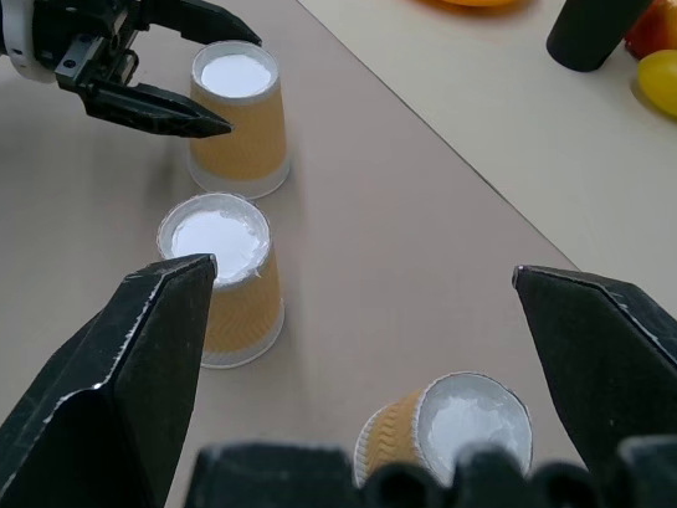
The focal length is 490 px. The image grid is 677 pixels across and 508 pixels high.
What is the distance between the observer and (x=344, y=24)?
1.569 ft

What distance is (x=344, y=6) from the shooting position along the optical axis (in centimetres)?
49.5

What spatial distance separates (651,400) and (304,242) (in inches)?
10.87

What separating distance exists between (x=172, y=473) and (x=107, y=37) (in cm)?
26.5

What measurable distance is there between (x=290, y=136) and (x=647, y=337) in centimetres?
34.3

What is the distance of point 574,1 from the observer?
1.466 ft

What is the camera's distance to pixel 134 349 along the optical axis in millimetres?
63

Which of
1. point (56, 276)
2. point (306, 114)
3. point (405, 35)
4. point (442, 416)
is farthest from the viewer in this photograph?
point (405, 35)

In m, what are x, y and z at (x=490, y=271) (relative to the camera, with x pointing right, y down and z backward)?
(0.106, 0.012, -0.343)

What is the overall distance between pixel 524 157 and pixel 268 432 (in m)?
0.300

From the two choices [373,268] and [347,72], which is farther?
[347,72]

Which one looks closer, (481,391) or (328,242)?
(481,391)

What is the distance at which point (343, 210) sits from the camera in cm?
35.2

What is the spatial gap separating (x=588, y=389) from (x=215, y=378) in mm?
230

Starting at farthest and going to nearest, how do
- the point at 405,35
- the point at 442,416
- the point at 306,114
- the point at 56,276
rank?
the point at 405,35 > the point at 306,114 > the point at 56,276 > the point at 442,416

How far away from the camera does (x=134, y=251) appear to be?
0.308 m

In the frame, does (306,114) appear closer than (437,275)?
No

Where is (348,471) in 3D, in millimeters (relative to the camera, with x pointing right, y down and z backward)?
(1, 23, -51)

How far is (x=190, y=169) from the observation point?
1.118 feet

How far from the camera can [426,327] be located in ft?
1.025

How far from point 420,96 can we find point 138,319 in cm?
41.0

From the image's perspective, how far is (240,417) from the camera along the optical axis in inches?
10.50

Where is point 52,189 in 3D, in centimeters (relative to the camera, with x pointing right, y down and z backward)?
(-18.9, -4.3, -32.1)
